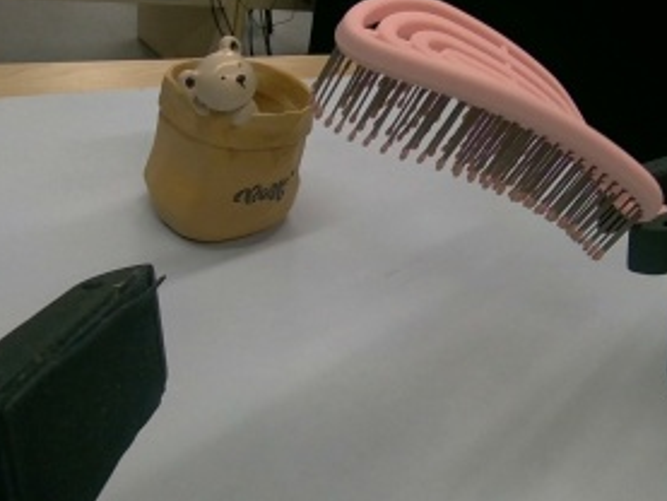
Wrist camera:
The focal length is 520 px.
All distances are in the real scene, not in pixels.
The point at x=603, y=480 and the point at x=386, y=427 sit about 10 cm from each other.
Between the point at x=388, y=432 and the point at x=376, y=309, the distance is 8 cm.
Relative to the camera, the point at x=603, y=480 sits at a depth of 23 cm.
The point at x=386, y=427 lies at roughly 23 cm from the camera.
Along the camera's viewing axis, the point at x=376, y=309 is 28 cm out.
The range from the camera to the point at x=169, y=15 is 183 cm.
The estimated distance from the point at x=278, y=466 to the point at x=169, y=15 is 194 cm.
